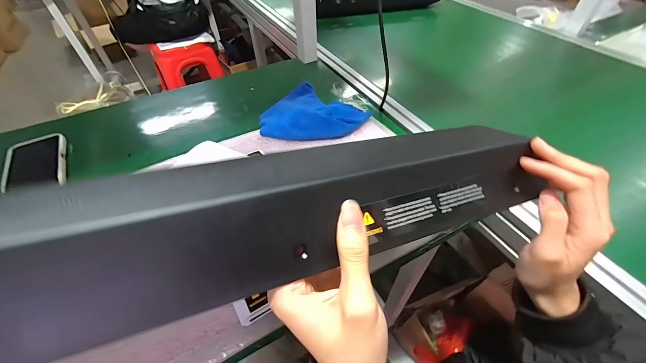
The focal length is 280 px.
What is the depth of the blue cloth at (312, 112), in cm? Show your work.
Edges: (260, 115), (371, 115)
Actual size ~ 21.5 cm
Size in the image = 371 - 260 = 111 px
Distance from the camera = focal length * actual size / size in the image = 280 * 21.5 / 111 = 54.2 cm
